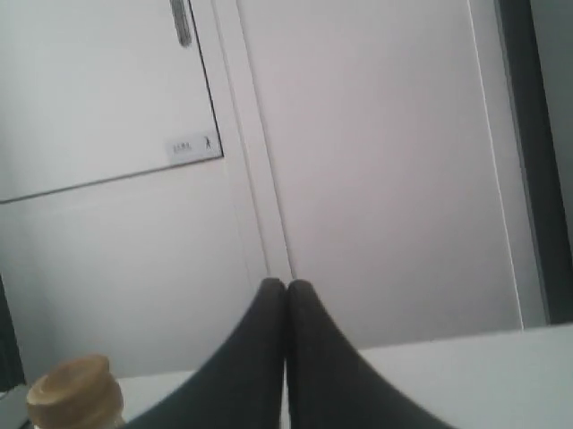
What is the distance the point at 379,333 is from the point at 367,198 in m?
0.320

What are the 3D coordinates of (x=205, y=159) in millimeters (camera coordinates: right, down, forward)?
(-193, -88, 1073)

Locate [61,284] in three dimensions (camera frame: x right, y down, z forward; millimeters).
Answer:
(-596, 237, 1186)

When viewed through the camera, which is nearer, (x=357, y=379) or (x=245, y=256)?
(x=357, y=379)

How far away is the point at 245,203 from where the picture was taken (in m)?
1.061

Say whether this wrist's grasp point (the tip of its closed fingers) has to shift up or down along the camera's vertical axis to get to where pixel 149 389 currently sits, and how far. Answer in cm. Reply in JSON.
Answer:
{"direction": "down", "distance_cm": 29.1}

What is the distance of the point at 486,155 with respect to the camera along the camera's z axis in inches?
37.08

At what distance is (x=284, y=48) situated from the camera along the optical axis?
3.288ft

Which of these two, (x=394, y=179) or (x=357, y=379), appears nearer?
(x=357, y=379)

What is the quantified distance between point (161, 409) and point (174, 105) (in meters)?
1.073

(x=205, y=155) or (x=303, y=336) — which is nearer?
(x=303, y=336)

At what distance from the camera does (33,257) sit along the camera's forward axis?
3.920 feet

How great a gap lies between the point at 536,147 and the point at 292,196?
1.710 feet

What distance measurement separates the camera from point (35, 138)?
1162 mm

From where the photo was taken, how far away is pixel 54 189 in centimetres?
115.9

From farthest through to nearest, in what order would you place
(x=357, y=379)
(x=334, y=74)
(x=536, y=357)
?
(x=334, y=74)
(x=536, y=357)
(x=357, y=379)

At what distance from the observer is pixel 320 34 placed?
0.983 m

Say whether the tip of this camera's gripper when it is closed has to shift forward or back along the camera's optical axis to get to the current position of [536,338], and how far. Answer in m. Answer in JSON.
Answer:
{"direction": "forward", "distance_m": 0.527}

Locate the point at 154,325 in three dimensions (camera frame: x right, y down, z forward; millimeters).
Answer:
(-336, 335, 1142)

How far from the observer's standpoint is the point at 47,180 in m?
1.167

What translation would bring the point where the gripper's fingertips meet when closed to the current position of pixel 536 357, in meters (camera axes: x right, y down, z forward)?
(0.339, 0.186, 0.479)

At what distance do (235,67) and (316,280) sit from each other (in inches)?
21.06

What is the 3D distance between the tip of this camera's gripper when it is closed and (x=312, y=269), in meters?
0.940

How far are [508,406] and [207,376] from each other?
1.829ft

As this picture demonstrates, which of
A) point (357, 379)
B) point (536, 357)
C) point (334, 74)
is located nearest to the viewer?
point (357, 379)

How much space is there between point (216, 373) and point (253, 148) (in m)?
0.981

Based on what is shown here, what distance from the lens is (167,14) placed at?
1.055m
